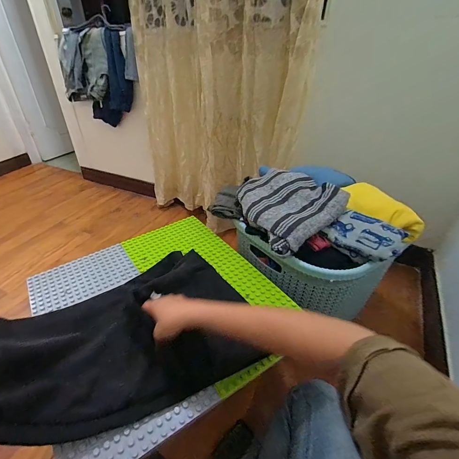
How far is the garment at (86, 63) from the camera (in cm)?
135.3
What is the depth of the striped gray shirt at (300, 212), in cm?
72.3
